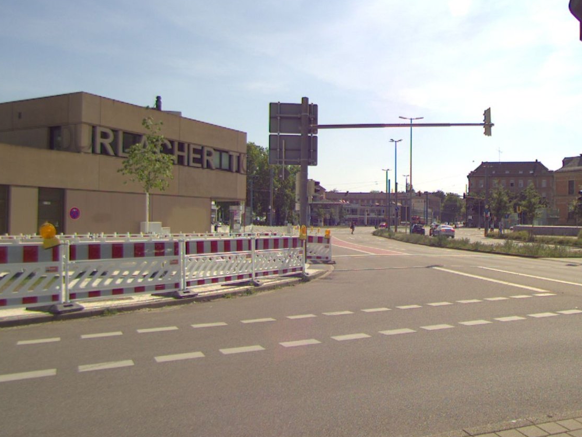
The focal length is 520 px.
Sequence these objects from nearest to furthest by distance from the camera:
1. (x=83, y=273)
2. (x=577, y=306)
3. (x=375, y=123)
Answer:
1. (x=577, y=306)
2. (x=83, y=273)
3. (x=375, y=123)

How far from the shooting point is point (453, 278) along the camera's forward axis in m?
12.9

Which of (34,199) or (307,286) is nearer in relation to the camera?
(307,286)

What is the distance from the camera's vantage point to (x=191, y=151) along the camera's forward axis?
110ft

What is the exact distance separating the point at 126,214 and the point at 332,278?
18.7 m

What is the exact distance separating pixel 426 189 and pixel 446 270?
202ft

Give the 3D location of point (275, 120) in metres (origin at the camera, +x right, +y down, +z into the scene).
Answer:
(-0.55, -3.70, 20.51)

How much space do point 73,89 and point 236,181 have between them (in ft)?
41.5

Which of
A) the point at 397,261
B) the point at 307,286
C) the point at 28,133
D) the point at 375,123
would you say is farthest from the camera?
the point at 28,133

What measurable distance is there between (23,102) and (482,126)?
78.0 ft

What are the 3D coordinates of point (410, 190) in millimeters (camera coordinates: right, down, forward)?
(17711, -3916, 74642)

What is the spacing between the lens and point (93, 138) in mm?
27936

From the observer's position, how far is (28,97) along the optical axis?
2934 cm

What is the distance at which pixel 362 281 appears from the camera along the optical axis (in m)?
12.6

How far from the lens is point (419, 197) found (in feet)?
243

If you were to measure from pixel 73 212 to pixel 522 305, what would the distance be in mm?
23588

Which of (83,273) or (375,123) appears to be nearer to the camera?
(83,273)

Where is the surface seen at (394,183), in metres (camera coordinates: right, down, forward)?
(15.37, -4.94, 74.87)

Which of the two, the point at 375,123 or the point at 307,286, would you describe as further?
the point at 375,123

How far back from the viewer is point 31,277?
15015 millimetres

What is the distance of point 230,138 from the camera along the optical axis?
36.7 meters

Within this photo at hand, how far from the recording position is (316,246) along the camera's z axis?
78.6ft

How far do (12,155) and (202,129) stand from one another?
12112 mm
